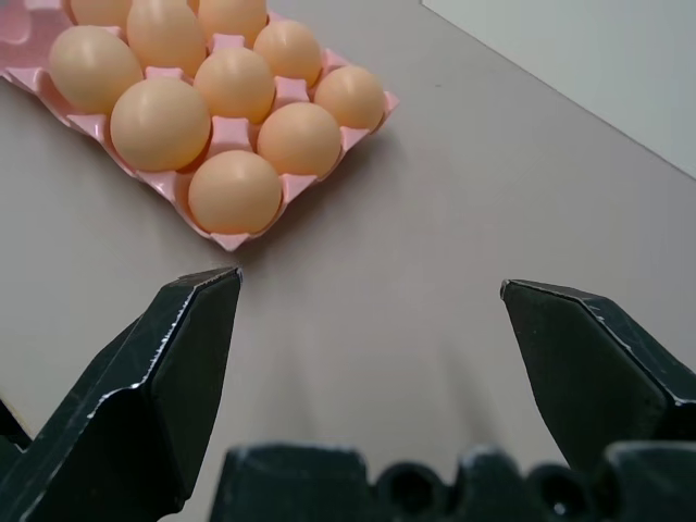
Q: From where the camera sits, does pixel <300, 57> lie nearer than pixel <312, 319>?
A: No.
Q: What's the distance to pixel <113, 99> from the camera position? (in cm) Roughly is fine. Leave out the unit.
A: 20
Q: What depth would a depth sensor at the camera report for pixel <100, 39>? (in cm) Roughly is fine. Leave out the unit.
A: 20
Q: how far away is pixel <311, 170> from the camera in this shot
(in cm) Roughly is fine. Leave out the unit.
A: 21
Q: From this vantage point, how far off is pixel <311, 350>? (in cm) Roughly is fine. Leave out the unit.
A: 19
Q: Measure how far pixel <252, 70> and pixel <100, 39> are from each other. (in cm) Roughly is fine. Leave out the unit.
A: 7
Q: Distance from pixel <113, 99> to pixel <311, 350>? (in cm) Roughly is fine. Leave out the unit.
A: 15
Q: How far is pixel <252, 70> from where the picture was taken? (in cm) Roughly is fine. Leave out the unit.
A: 21
